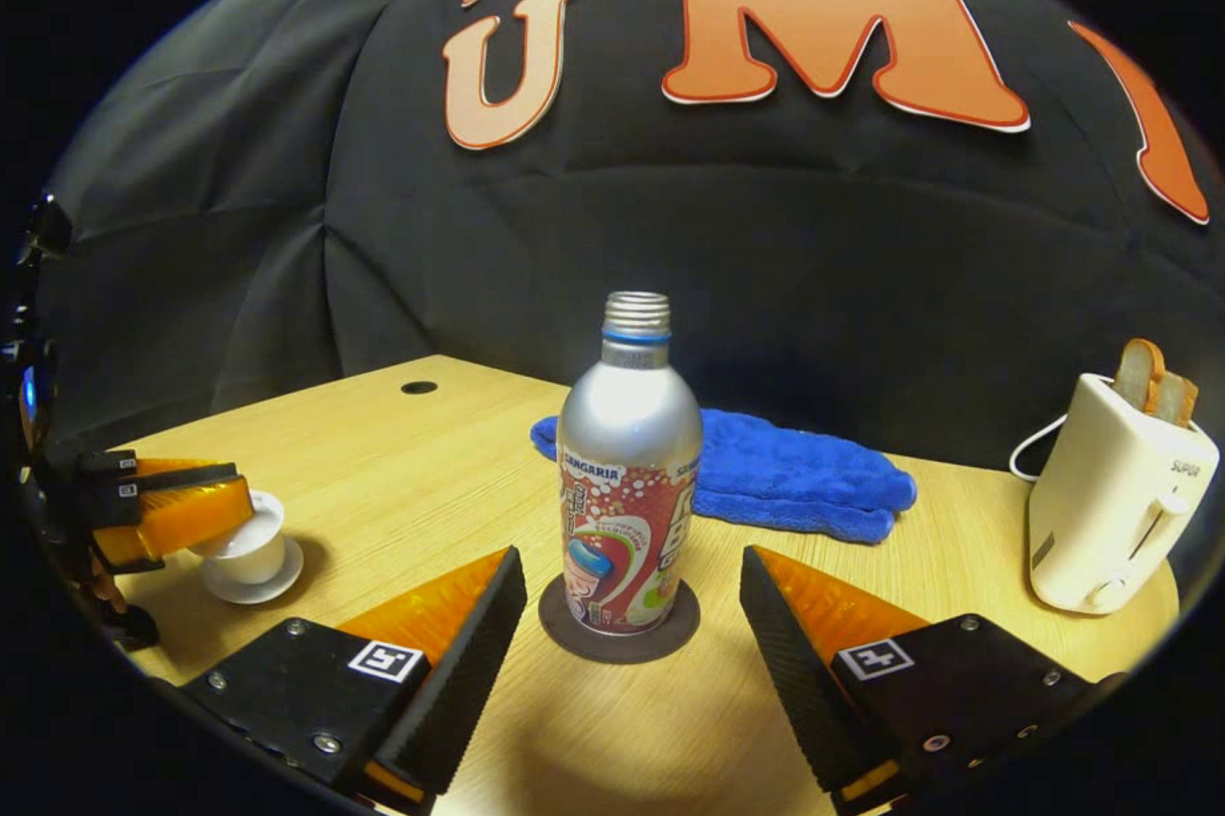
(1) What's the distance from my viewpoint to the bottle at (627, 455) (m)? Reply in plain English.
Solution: Measured from the camera, the bottle at (627, 455) is 0.141 metres away.
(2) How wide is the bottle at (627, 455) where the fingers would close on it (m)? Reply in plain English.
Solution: From the image, the width of the bottle at (627, 455) is estimated at 0.052 metres.
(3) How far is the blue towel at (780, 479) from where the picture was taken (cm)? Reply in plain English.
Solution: Seen from the camera, the blue towel at (780, 479) lies at a depth of 31.3 centimetres.
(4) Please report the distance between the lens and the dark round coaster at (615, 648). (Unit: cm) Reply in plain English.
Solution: The dark round coaster at (615, 648) sits 17.7 centimetres from the camera.
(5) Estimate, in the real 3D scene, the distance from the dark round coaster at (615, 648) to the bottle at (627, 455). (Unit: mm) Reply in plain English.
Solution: Going straight from the dark round coaster at (615, 648) to the bottle at (627, 455) covers 134 millimetres.
